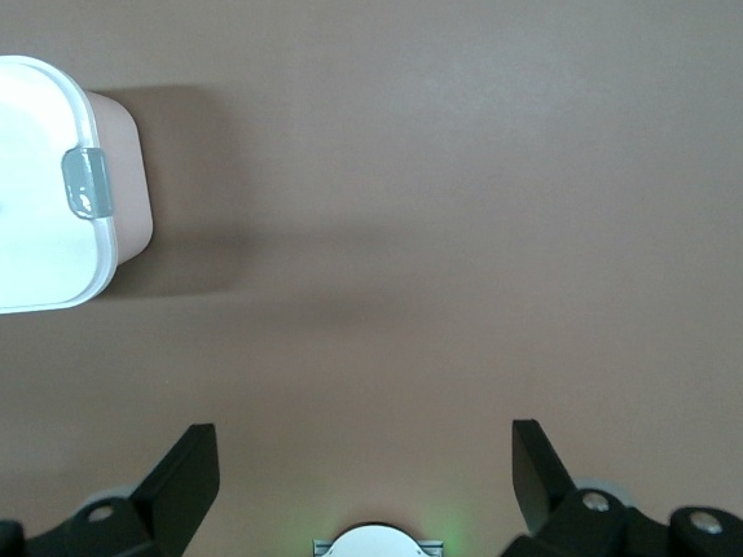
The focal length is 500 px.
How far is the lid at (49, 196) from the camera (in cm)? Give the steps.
Physical size ≈ 23.2 cm
Edges: (49, 66), (49, 308)
Size in the image = 308 - 66 = 242 px
Distance from the camera = focal length * physical size / size in the image = 500 * 23.2 / 242 = 47.9 cm
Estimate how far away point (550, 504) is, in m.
0.114
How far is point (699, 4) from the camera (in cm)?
56.2
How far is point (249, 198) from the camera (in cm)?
61.8
